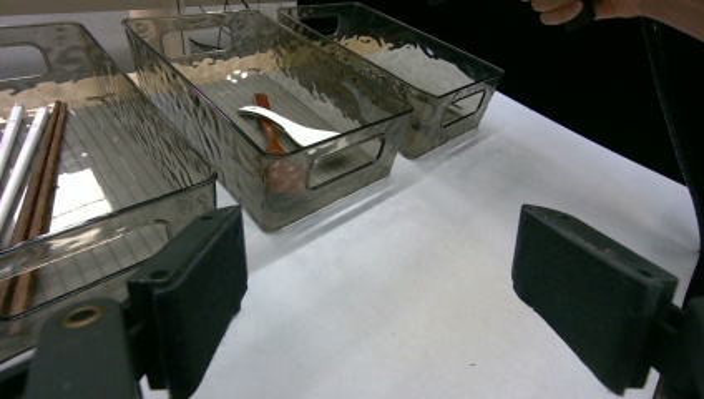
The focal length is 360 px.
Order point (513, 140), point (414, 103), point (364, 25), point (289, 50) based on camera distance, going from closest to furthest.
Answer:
1. point (414, 103)
2. point (289, 50)
3. point (513, 140)
4. point (364, 25)

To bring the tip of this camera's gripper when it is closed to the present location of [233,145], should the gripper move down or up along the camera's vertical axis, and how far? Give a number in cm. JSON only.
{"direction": "up", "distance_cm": 4.8}

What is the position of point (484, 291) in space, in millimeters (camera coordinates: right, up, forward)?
(104, -72, 283)

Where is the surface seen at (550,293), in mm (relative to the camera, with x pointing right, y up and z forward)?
(45, -21, 81)

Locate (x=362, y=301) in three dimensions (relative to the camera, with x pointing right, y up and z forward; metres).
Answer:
(0.008, -0.073, 0.257)

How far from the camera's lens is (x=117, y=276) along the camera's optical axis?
20.3cm

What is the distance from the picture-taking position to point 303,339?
22.9 cm

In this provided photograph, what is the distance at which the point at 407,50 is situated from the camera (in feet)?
1.694

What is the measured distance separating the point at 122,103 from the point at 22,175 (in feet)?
0.305

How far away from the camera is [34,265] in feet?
0.543

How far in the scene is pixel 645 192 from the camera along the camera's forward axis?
440 millimetres

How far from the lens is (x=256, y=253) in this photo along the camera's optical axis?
0.270 m

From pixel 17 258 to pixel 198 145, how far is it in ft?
0.585

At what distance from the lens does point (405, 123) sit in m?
0.321

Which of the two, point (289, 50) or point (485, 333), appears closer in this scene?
point (485, 333)

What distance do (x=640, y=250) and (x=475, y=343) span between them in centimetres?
23.2

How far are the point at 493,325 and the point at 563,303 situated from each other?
0.205 m

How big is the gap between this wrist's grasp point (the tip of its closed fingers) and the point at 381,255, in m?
0.182

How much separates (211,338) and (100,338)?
2.6cm

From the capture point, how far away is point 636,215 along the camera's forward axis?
0.399m

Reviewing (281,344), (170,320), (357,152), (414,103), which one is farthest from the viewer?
(357,152)

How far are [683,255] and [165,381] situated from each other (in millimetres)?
475

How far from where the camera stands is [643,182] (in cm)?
45.6

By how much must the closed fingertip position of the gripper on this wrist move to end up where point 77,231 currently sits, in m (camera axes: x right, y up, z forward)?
(-0.139, -0.008, 0.055)

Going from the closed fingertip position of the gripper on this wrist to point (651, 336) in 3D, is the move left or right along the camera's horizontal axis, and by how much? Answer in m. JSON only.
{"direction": "right", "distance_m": 0.043}

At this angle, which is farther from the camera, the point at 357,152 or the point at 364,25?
the point at 364,25

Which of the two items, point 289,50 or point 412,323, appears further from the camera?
point 289,50
